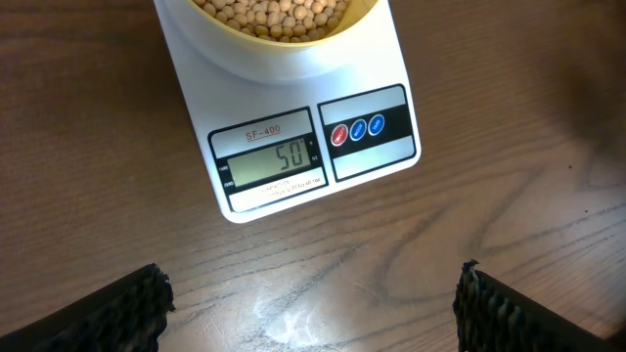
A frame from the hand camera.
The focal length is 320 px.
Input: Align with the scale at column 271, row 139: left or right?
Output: left
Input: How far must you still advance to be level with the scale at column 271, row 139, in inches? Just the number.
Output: 4.9
